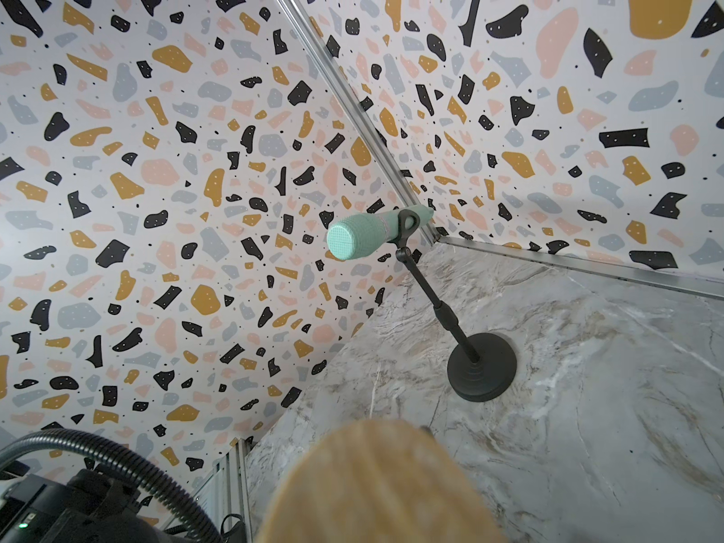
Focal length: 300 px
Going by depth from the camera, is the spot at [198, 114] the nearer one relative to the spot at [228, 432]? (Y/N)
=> Y
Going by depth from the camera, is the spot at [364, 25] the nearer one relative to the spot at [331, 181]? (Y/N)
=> Y
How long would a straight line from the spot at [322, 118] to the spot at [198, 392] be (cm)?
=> I'd say 67.3 centimetres.
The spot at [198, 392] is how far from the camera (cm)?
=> Depth: 74.5 centimetres.
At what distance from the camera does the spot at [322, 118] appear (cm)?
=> That's 73.6 centimetres.
